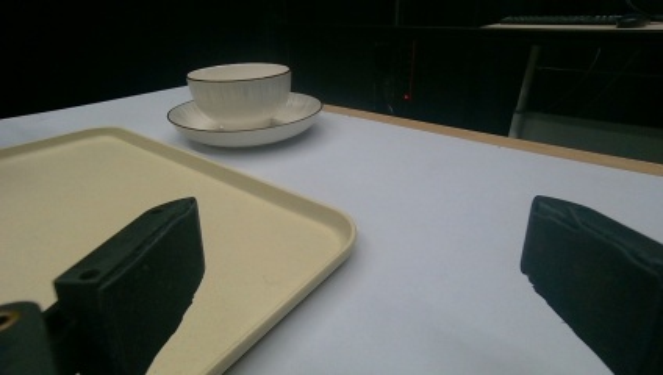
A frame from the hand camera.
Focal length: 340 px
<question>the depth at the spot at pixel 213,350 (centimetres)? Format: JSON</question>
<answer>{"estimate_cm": 15.1}</answer>
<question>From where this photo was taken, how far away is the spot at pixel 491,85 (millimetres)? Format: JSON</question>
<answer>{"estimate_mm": 1521}</answer>
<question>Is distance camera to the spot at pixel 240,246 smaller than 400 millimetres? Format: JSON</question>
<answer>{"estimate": true}</answer>
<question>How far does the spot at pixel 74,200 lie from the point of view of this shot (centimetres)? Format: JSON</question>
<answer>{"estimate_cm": 26.8}</answer>
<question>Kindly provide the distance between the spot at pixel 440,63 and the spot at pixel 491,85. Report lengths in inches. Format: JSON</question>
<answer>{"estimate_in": 10.6}</answer>
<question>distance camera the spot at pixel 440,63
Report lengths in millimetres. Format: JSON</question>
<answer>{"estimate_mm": 1466}</answer>
